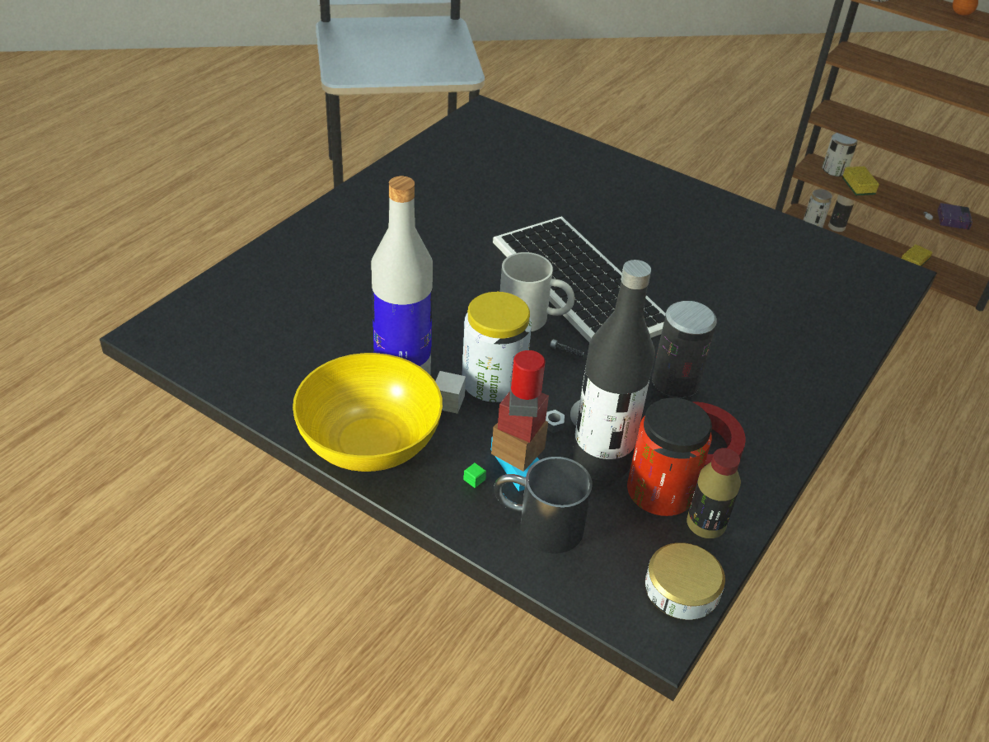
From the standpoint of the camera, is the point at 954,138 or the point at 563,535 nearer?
the point at 563,535

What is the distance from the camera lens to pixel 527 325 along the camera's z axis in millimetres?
1307

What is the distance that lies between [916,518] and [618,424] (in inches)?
55.80

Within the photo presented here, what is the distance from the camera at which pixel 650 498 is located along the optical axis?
4.017 ft

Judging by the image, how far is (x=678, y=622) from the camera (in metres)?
1.136

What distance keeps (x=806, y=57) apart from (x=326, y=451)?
344.8 cm

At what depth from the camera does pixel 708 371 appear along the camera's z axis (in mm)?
1441

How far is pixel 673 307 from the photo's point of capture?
1.345 m

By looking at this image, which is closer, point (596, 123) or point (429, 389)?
point (429, 389)

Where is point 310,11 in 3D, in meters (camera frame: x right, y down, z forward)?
(-0.678, -1.325, 3.801)

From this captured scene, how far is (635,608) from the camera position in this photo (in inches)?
45.12

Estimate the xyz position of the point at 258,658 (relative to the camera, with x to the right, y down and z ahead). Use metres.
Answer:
(-0.455, 0.553, 1.989)

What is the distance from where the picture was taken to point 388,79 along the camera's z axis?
276.2cm

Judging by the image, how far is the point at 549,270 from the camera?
145.8 cm

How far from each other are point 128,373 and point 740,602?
1543 mm

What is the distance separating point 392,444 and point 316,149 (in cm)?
224.8

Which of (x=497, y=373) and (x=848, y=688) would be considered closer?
(x=497, y=373)

